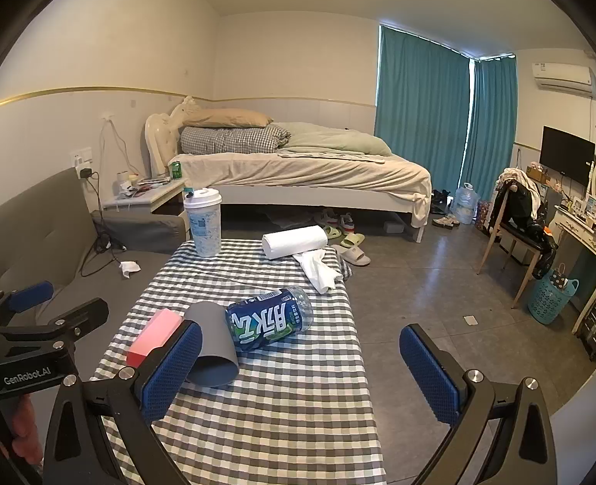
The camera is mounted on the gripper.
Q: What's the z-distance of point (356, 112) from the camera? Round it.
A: About 9 feet
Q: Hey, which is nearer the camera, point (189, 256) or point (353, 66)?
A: Point (189, 256)
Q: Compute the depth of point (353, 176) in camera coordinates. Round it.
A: About 5 feet
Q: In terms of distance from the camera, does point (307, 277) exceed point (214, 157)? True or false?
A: False
